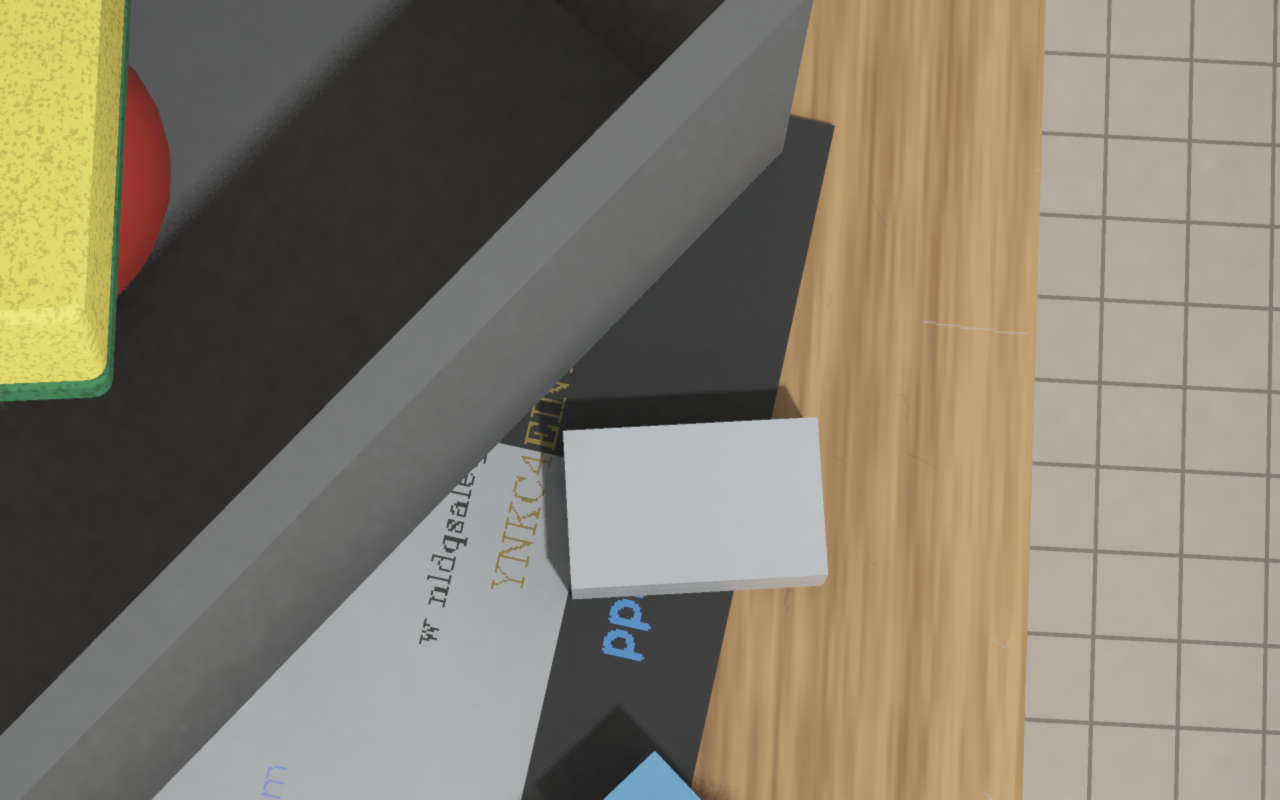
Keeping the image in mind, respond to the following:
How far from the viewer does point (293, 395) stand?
2.294 ft

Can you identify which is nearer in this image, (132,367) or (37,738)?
(37,738)

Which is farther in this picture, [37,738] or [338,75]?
[338,75]

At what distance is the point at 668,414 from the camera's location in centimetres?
70.2

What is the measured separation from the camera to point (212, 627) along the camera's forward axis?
0.591m

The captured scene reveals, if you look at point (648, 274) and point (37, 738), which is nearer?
point (37, 738)

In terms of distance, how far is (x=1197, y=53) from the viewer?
153.3cm

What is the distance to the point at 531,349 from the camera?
64.4 cm

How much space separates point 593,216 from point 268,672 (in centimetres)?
15.1

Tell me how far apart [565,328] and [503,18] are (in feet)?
0.307

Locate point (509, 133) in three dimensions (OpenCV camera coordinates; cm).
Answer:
(-3.0, -6.0, 71.0)

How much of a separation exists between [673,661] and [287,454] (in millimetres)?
143

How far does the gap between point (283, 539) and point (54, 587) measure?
0.126 metres

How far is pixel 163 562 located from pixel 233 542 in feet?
0.398

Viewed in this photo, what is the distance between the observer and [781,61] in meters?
0.626

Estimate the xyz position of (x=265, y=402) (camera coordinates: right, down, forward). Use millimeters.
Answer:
(-83, 1, 699)

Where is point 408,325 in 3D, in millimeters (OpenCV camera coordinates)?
(-43, -14, 583)

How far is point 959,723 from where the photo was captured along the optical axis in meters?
0.692

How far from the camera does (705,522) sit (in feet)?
2.227

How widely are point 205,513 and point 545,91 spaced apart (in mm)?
122

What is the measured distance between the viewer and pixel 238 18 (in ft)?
2.345
